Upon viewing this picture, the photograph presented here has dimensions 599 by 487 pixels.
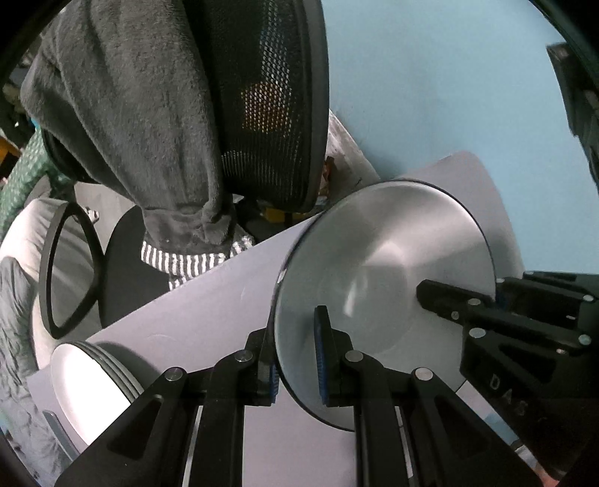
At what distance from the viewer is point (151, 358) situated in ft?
0.531

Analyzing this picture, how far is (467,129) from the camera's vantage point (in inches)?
8.58

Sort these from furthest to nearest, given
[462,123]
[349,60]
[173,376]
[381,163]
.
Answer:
1. [381,163]
2. [349,60]
3. [462,123]
4. [173,376]

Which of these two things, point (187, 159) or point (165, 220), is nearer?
point (187, 159)

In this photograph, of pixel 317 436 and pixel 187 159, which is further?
pixel 187 159

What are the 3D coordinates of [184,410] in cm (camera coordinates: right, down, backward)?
(-3.5, 4.9, -5.2)

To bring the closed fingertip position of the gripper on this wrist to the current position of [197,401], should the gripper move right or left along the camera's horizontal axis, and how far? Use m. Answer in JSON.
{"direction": "left", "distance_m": 0.034}

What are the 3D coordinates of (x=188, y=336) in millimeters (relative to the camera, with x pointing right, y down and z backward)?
(-91, 71, -167)

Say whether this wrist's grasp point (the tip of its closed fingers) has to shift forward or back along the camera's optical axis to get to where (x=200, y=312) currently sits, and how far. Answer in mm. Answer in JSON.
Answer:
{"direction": "forward", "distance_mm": 39}

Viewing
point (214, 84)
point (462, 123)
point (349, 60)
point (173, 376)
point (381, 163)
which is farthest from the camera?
point (381, 163)

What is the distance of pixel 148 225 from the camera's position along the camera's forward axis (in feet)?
1.203

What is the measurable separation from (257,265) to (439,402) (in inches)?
6.00

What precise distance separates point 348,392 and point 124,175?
1.213 ft

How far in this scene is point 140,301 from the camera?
367 mm

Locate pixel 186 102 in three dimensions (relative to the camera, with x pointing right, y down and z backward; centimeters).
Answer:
(-10.3, -13.8, -16.0)

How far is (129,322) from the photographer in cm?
16.4

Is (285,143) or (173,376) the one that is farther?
(285,143)

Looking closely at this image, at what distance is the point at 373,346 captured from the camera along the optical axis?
0.121 meters

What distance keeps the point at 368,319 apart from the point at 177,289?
0.489ft

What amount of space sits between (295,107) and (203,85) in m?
0.091

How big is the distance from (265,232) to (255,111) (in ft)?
0.847

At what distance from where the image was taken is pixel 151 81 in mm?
129

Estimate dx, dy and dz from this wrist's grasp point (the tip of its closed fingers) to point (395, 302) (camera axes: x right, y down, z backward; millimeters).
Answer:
(56, -6, 11)

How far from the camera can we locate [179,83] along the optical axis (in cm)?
13.8

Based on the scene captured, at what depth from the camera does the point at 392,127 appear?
0.375 metres

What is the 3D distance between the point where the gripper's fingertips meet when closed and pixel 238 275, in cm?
6.6

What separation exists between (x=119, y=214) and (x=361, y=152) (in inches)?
41.33
